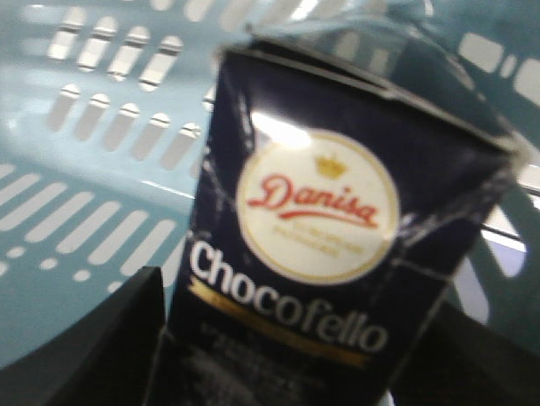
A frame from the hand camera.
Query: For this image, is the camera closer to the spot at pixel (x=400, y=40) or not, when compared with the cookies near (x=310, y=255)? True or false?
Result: false
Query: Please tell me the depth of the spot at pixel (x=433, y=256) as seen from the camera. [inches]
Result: It's roughly 2.8 inches from the lens.
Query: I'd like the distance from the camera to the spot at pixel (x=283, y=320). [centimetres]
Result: Looks like 8.0 centimetres.
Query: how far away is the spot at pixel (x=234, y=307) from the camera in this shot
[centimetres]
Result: Roughly 8.3 centimetres from the viewpoint.
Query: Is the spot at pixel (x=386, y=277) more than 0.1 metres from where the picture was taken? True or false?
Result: false
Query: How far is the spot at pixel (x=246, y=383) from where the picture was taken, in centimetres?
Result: It's about 8.8 centimetres away.
